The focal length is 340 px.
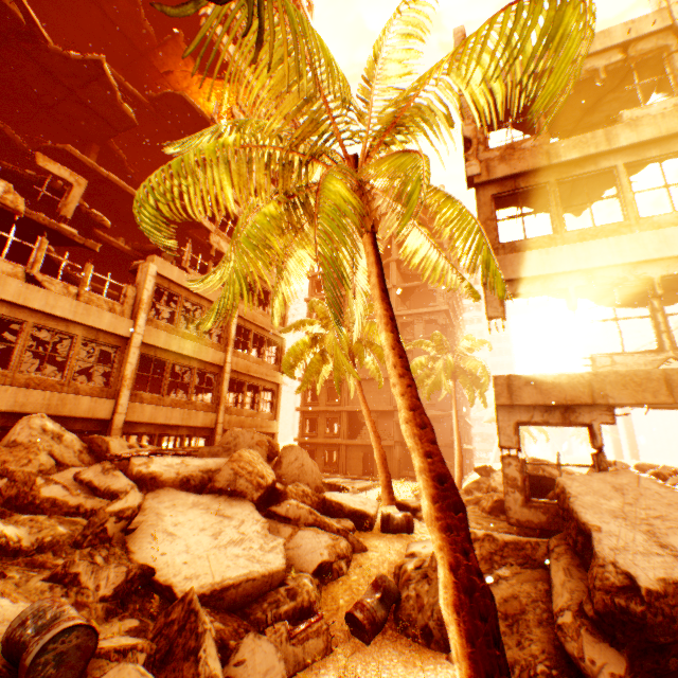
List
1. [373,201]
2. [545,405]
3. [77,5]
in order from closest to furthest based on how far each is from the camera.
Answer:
[373,201], [545,405], [77,5]

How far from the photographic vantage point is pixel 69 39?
1967 centimetres

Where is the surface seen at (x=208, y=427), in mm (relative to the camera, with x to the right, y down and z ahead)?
(-6112, 4132, 15836)

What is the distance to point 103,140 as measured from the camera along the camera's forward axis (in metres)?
19.2

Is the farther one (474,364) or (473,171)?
(474,364)

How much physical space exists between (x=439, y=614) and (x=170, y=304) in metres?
17.5

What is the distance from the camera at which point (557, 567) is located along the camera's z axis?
493 cm

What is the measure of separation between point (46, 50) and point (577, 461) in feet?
299

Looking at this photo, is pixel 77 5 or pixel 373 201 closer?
pixel 373 201

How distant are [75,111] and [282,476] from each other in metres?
21.0

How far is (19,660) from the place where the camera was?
10.4 ft

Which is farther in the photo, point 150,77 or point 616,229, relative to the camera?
point 150,77

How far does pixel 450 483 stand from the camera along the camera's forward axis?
9.78 ft

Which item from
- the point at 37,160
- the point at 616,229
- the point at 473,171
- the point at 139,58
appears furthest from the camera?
the point at 139,58

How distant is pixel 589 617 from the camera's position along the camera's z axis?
149 inches

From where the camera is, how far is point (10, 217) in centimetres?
1055

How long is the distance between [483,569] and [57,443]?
1045cm

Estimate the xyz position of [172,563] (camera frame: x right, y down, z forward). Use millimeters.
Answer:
(-2878, 3865, 5848)

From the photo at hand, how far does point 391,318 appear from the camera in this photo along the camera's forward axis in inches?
175

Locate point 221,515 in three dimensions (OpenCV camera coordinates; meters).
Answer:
(-2.64, 3.98, 7.64)

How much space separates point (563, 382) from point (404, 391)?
5315 millimetres

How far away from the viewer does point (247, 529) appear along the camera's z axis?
721 centimetres

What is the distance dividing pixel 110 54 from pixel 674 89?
27309mm
